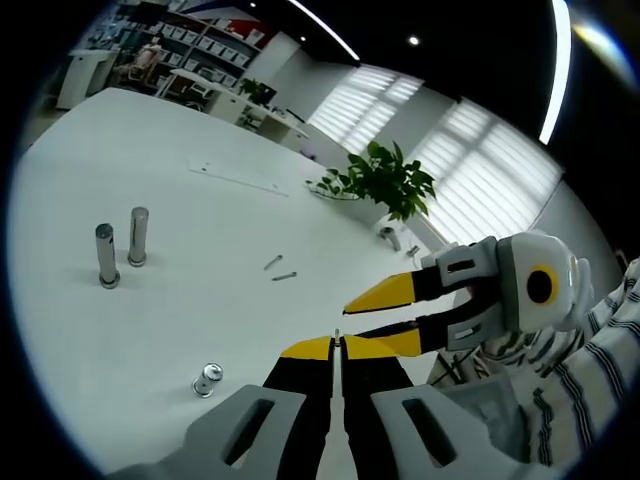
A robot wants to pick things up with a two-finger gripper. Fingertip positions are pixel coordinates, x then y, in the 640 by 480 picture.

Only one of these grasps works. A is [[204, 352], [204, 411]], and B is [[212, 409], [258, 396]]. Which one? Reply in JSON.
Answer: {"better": "A", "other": "slips"}

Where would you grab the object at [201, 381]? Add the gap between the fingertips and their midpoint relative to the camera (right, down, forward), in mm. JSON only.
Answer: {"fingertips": [[187, 366], [225, 395]], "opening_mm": 35, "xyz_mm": [-94, 101, 109]}

